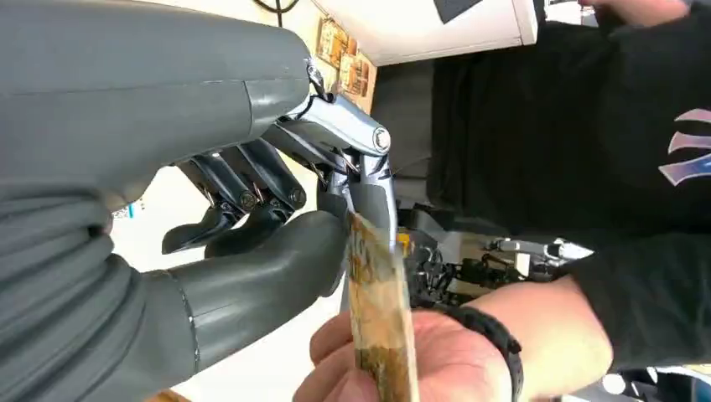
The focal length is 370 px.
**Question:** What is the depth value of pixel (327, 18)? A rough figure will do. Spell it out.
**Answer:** forty-eight centimetres

